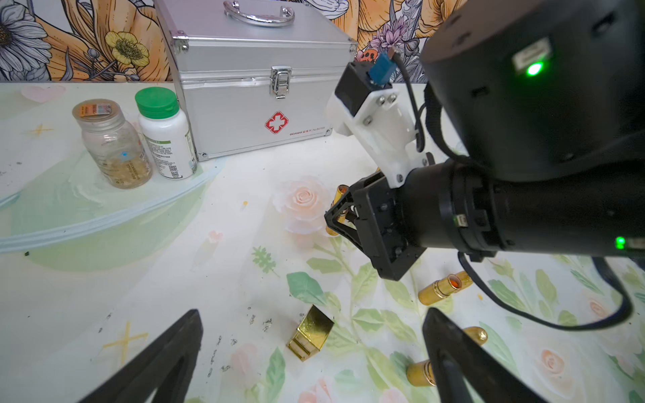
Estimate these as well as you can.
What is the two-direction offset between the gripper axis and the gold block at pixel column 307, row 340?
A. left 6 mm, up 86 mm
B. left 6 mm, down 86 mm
B.
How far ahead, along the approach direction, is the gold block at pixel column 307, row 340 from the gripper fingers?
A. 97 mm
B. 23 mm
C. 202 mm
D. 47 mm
D.
